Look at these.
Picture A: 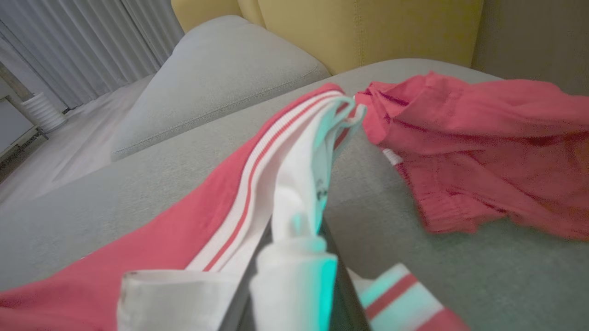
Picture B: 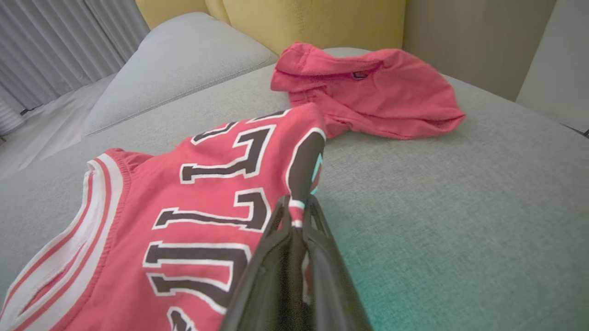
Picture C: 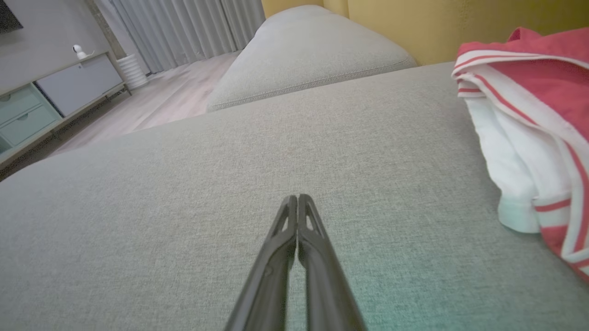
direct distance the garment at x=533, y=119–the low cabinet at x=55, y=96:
273.5 centimetres
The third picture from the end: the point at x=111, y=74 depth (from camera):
287.9 centimetres
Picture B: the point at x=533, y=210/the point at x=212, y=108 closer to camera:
the point at x=533, y=210
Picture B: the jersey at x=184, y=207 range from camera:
12.5 centimetres
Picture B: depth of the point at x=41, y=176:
28.3 centimetres
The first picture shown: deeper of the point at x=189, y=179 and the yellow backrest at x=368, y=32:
the yellow backrest at x=368, y=32
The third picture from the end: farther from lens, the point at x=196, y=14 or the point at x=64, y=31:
the point at x=64, y=31
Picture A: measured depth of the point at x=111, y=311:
11.7 centimetres
